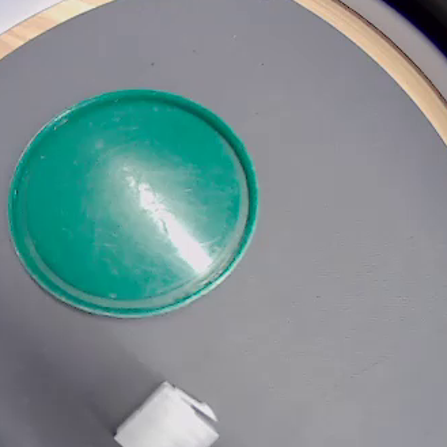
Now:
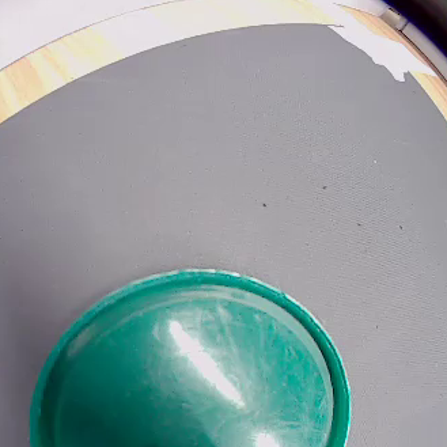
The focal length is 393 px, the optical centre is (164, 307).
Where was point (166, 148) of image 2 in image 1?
[90, 56]
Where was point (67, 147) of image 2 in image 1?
[30, 69]
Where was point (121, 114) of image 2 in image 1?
[62, 48]
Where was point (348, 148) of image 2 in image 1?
[214, 36]
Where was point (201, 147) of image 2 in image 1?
[111, 51]
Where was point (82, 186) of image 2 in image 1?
[40, 83]
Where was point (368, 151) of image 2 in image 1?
[232, 35]
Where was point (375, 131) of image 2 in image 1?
[239, 26]
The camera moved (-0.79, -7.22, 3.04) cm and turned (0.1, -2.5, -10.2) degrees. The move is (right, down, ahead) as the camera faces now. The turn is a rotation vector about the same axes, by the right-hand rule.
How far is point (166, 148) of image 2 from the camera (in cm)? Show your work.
Match in image 1: (90, 56)
Lens distortion: too large to triangulate
Depth: about 10.0 cm
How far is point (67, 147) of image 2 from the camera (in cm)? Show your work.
Match in image 1: (30, 69)
Lens distortion: too large to triangulate
Depth: about 10.0 cm
